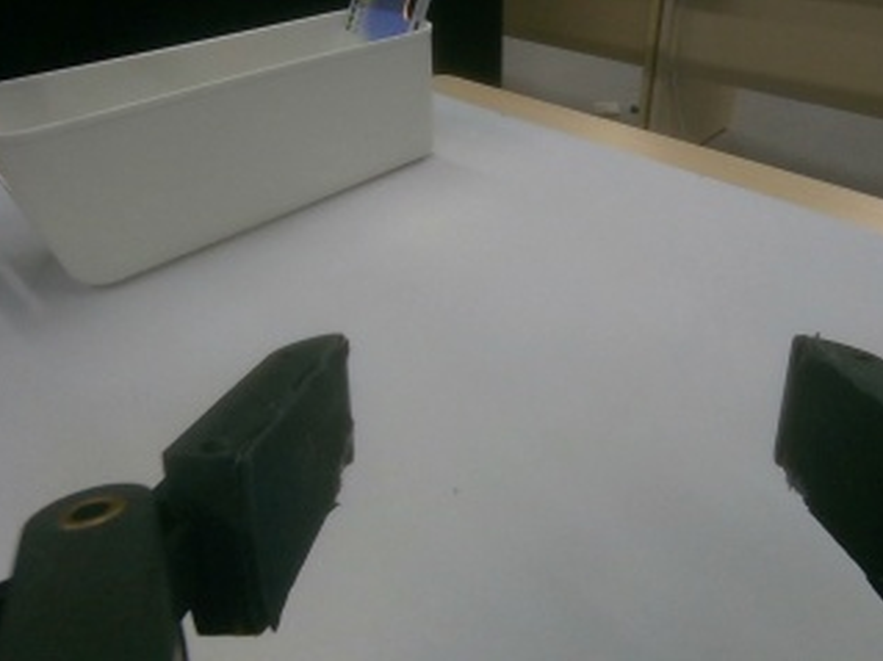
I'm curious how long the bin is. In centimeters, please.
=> 25.3
